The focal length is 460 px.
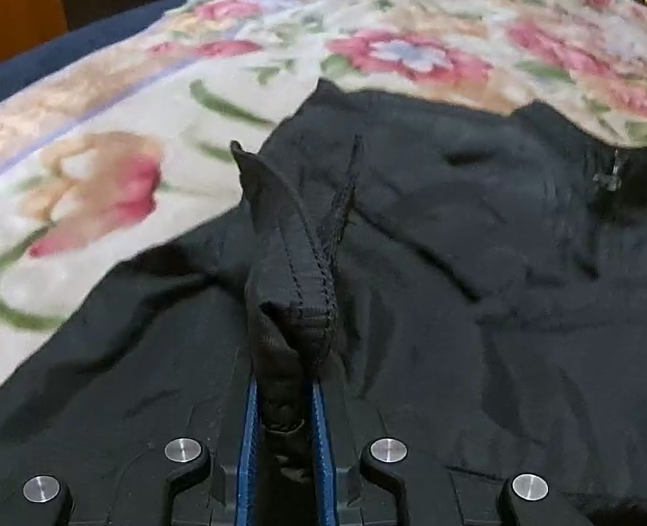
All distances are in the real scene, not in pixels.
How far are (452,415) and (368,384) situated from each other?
4.4 cm

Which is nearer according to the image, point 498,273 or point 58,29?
point 498,273

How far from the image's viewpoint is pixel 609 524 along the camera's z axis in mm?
157

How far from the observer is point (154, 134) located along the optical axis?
38.2cm

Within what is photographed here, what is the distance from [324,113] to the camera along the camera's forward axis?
1.142ft

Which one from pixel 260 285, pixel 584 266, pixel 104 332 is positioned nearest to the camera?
pixel 260 285

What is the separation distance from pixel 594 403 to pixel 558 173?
0.198m

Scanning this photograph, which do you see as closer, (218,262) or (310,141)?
(218,262)

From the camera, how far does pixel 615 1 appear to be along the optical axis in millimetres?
981

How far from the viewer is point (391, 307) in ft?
0.817

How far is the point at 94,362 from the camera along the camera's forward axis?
0.211 meters

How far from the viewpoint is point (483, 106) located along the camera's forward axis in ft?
1.511

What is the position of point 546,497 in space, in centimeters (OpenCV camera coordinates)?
(4.3, 4.4, 7.3)

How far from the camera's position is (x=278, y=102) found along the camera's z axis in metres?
0.432

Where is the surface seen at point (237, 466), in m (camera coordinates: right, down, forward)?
(-0.015, 0.037, 0.078)

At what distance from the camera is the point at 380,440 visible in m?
0.082

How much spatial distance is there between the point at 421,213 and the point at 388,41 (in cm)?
39.9

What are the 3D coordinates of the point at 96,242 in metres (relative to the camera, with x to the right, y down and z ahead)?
(-0.154, -0.013, 0.288)

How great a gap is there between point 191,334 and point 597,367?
23.3cm

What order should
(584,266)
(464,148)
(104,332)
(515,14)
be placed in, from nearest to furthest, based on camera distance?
(104,332) < (584,266) < (464,148) < (515,14)

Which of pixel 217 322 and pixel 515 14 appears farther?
pixel 515 14

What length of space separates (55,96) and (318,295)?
49.0cm

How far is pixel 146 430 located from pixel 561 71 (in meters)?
0.697
